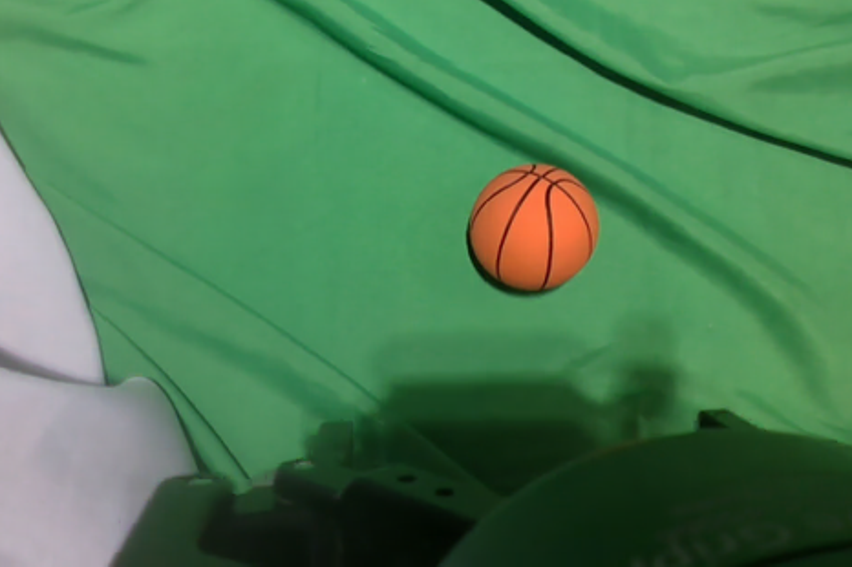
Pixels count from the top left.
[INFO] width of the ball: 2 inches
